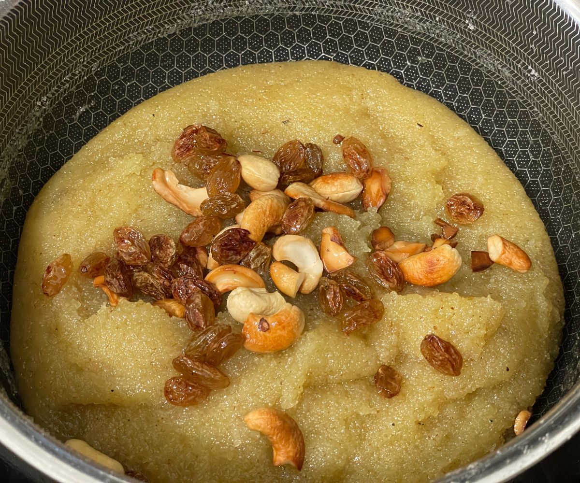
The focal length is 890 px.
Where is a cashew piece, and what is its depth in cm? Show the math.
Position in the image: (279, 434)
Opposite edges: (256, 409), (303, 462)
Span in the image = √((303 - 256)² + (462 - 409)²) = 71 px
True span ≈ 2.1 cm
Distance from the camera = focal length × true span / span in the image = 890 × 2.1 / 71 = 26.3 cm
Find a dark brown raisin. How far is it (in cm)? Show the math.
Position in the image: (200, 372)
Opposite edges: (173, 360), (229, 384)
Span in the image = √((229 - 173)² + (384 - 360)²) = 61 px
True span ≈ 1.8 cm
Distance from the camera = focal length × true span / span in the image = 890 × 1.8 / 61 = 26.3 cm
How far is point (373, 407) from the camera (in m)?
0.27
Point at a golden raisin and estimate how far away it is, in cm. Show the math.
Position in the image: (57, 275)
Opposite edges: (46, 295), (67, 253)
Span in the image = √((67 - 46)² + (295 - 253)²) = 47 px
True span ≈ 1.5 cm
Distance from the camera = focal length × true span / span in the image = 890 × 1.5 / 47 = 28.4 cm
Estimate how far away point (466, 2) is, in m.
0.33
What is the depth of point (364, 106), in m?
0.32
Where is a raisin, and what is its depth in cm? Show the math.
Position in the image: (197, 142)
Opposite edges: (173, 147), (224, 139)
Span in the image = √((224 - 173)² + (147 - 139)²) = 52 px
True span ≈ 1.8 cm
Distance from the camera = focal length × true span / span in the image = 890 × 1.8 / 52 = 30.8 cm
